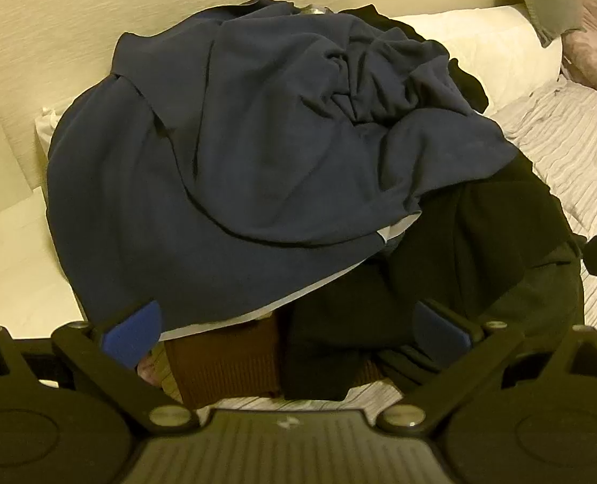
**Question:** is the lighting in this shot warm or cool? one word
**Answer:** Warm

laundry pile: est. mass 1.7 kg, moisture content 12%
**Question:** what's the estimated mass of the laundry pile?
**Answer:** 1.7 kg

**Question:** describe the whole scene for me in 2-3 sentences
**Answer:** A pile of clothes or fabric sits on a bed with a pale, crinkled cover, with a large navy piece on top and black, dark green and brown pieces beneath it. A light wall is behind the pile and a white pillow or cushion is at the upper right. The open gripper is at the bottom of the frame, with a finger on each side.

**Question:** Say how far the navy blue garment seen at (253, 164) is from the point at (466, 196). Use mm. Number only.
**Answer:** 230

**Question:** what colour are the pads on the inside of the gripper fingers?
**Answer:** The finger pads are blue.

